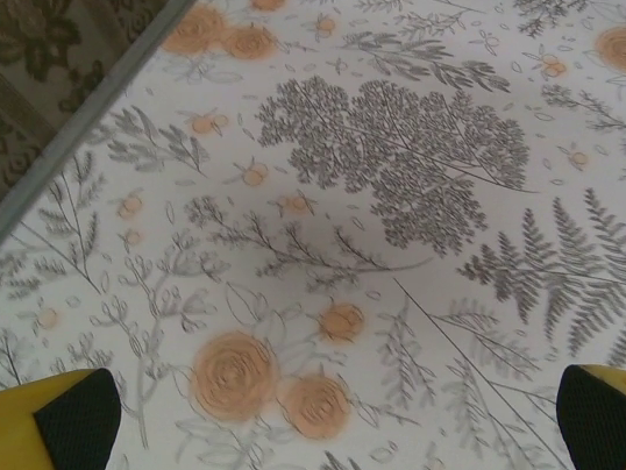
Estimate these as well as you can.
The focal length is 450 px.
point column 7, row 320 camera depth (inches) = 8.9
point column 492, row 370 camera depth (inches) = 8.2
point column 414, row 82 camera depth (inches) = 10.7
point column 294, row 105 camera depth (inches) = 10.6
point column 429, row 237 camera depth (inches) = 9.2
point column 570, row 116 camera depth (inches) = 10.1
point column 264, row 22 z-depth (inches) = 11.6
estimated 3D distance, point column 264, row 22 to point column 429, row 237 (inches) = 7.1
